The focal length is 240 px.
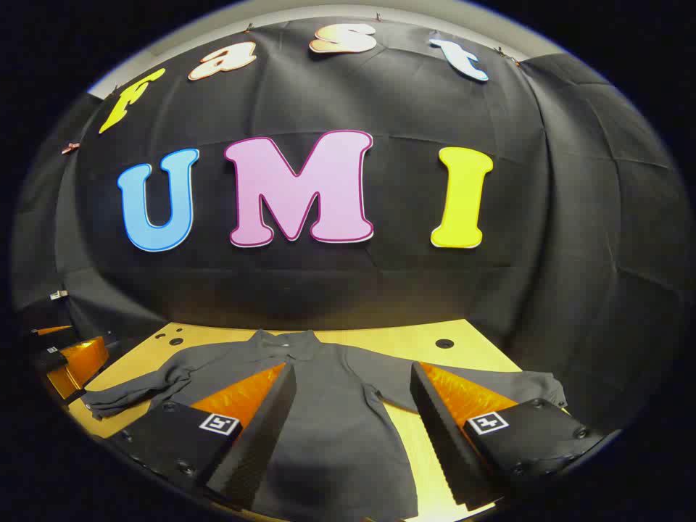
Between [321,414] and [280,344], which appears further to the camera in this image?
[280,344]

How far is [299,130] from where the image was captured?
45.8 centimetres

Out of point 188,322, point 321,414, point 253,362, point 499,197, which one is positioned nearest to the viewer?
point 321,414

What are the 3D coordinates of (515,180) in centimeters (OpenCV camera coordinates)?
(50.9, -28.6, 53.7)

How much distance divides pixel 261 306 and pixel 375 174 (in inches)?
19.98

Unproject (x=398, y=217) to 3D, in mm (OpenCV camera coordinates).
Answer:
(123, -120, 550)

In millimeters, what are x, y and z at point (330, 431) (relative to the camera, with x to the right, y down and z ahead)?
(-29, 313, 283)

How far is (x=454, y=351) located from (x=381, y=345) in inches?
7.80

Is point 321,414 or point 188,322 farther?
point 188,322

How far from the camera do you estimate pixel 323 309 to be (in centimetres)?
64.5

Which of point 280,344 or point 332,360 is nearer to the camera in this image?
point 332,360

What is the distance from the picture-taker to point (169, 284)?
1.832ft

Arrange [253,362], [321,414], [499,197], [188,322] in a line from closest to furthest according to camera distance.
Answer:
[321,414], [253,362], [499,197], [188,322]

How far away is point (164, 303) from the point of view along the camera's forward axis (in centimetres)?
59.4

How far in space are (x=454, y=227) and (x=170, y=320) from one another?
99.6cm

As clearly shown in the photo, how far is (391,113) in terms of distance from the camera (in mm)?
463

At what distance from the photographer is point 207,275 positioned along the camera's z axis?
0.568 meters

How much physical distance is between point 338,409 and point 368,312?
356 mm

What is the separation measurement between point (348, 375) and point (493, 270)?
553 millimetres

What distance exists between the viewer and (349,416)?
0.318m

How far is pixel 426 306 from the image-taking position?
2.186ft

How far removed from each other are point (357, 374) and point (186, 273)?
55.3cm

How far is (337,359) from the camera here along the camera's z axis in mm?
510
